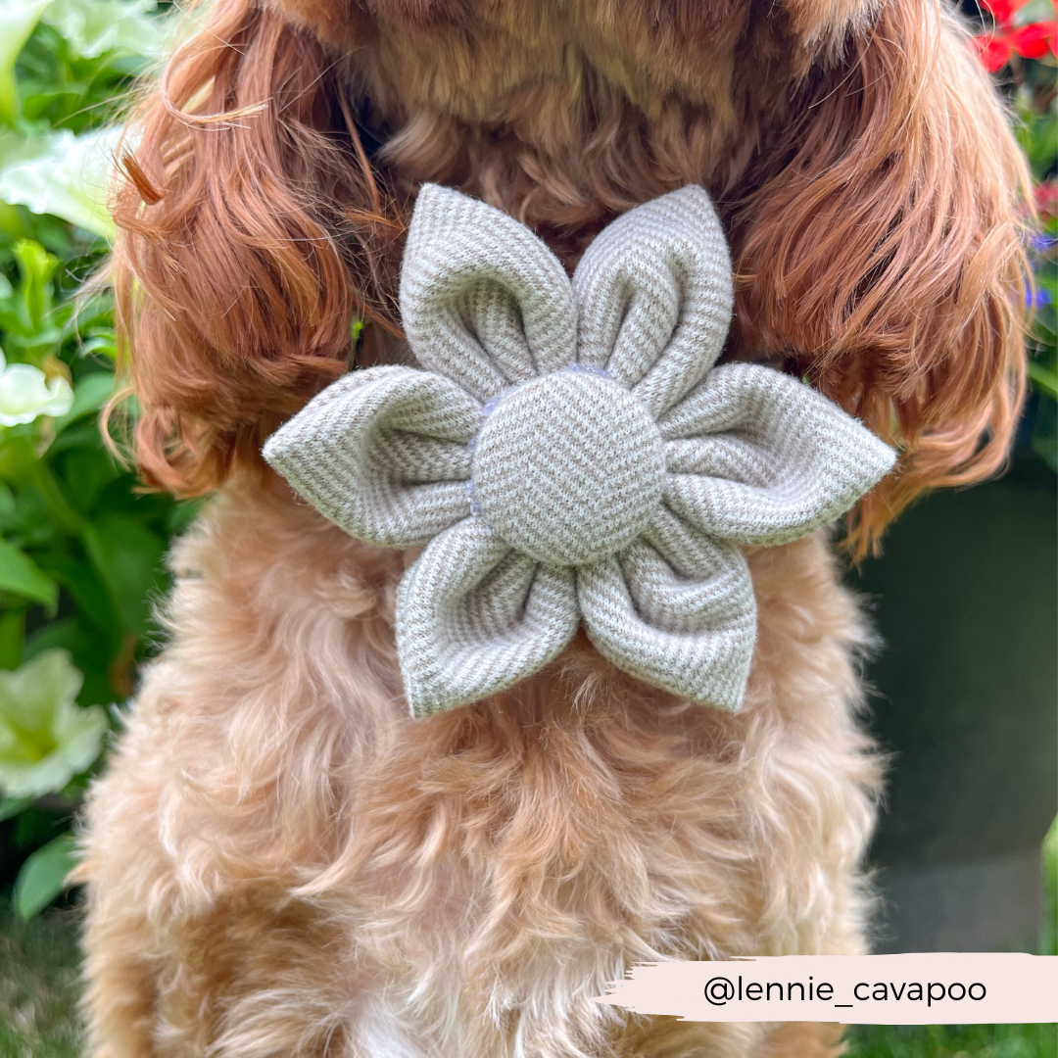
### camera to the flower petal at (656, 298) distance pls
Reply in plain English.
Depth: 274 millimeters.

### Give an estimate of the distance between the flower petal at (656, 298) and the round flower center at (568, 467). Reply in plain English.
It comes to 36 millimeters.

### Give the depth of the round flower center relative to the camera. Reply in plain English.
About 268 millimeters.

### For the log: distance between the fabric flower accessory at (572, 456) and the point at (712, 743)? Reply in plain English.
approx 71 millimeters

### is the point at (712, 743) closer than 600 millimeters to the camera
yes

### For this image, determine the depth of the fabric flower accessory. Reply in plain English.
Looks like 268 millimeters.

### How far apart, point to point, are the point at (905, 321) and the point at (651, 902)? Reply in plain English.
Around 119 millimeters, point to point.

### Depth of the point at (814, 705) from the viewer? Reply in plain English.
That's 316 millimeters.

